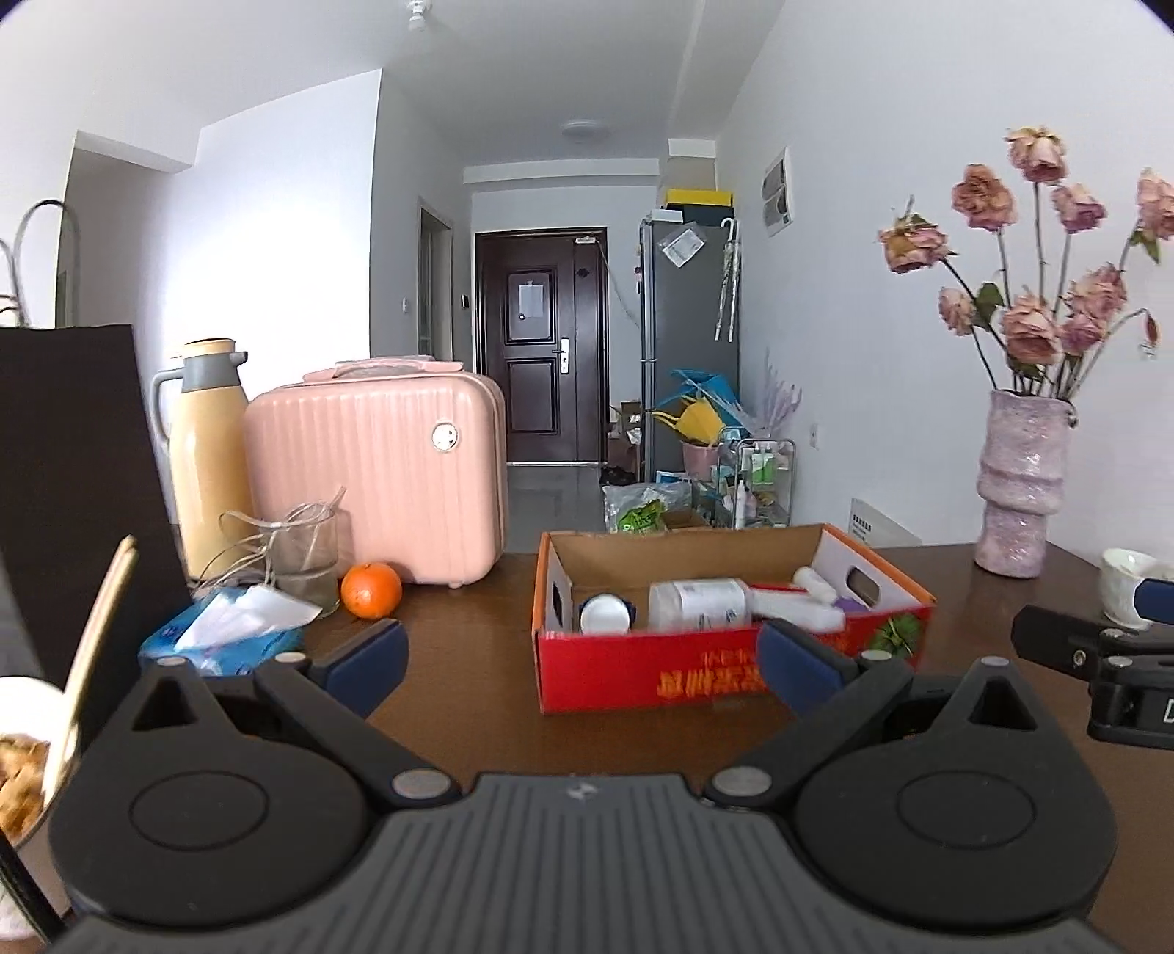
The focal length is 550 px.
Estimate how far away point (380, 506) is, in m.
0.580
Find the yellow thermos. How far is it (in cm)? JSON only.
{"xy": [210, 447], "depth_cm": 57.5}
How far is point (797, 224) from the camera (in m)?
1.937
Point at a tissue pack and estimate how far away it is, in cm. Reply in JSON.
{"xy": [221, 635], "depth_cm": 35.4}
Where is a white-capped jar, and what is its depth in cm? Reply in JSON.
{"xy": [606, 616], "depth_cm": 46.1}
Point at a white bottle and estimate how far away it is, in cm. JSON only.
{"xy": [698, 602], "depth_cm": 43.9}
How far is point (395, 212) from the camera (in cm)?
283.6
